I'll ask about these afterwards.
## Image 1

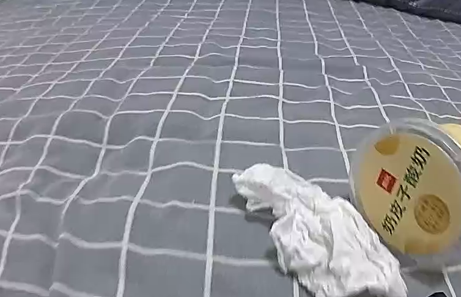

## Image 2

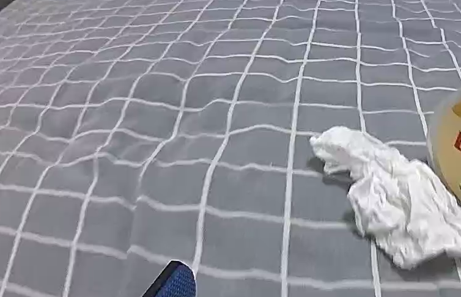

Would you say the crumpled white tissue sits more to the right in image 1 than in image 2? No
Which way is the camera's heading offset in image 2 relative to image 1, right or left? Left
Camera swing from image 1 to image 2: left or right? Left
